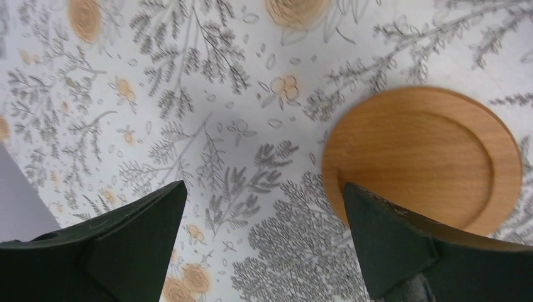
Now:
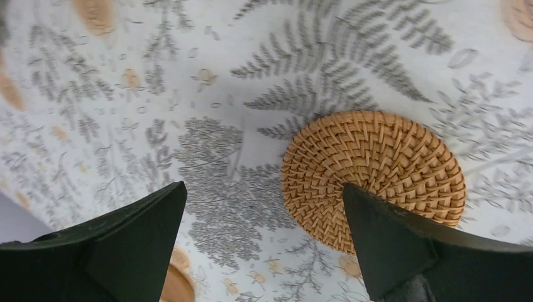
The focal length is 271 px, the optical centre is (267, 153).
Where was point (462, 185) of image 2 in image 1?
out of view
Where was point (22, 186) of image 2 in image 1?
[15, 115]
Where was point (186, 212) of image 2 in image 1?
[249, 245]
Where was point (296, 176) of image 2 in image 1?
hidden
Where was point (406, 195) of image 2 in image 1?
out of view
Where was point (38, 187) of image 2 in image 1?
[40, 126]
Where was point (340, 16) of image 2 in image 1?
out of view
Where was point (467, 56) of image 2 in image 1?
out of view
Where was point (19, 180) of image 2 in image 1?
[16, 107]
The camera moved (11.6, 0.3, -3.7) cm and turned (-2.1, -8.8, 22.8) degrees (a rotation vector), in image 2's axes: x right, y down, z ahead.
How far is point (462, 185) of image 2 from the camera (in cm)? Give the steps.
In image 1: out of view, so can't triangulate
Estimated depth ≈ 12.5 cm
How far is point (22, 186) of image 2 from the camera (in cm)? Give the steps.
In image 1: (15, 115)
Lens distortion: small
With the camera's turn undone = (15, 115) rotated by (2.1, 8.8, -22.8) degrees = (85, 192)
Parallax in x = 85 − 22 = 63 px
Pixels from centre = 85 − 267 = -182 px
Depth = (focal length × move right − pixels from centre × move ahead) / parallax = (271 × 11.6 − (-182) × (-3.7)) / 63 = (3143.6 − 673.4) / 63 = 2470.2 / 63 = 39.2 cm
